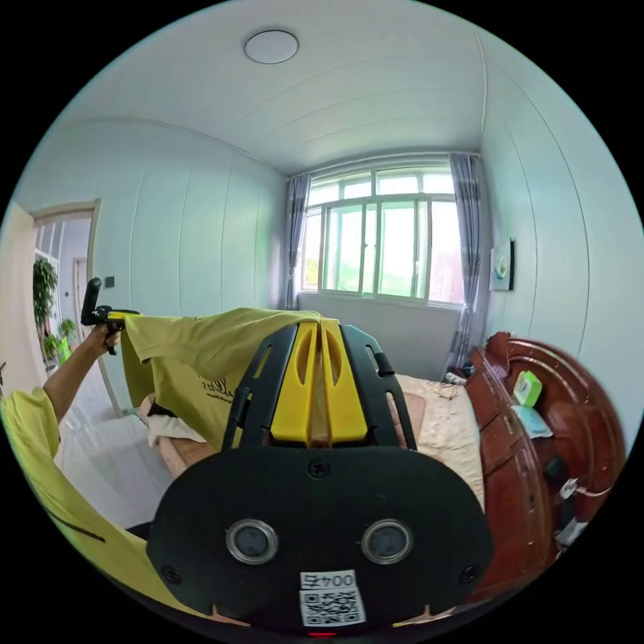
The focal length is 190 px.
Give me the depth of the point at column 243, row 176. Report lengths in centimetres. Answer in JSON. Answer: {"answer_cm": 219.5}
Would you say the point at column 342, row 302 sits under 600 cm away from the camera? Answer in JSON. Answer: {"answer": true}
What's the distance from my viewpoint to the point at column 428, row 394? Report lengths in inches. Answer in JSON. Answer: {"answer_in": 56.2}
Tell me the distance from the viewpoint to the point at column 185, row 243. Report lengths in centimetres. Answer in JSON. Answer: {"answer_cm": 183.0}
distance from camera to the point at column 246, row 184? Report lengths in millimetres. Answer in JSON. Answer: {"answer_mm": 2273}
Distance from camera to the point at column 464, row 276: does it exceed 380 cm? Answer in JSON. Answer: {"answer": false}
